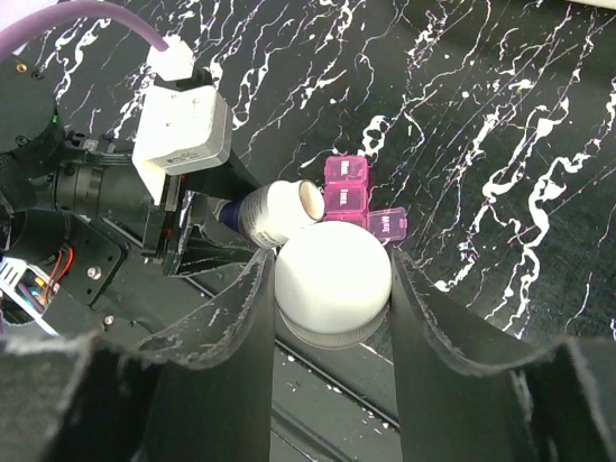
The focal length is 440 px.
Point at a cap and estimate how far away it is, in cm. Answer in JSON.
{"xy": [333, 274], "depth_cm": 13.3}
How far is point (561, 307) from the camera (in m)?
0.36
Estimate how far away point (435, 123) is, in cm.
43.0
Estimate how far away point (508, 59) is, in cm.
43.0
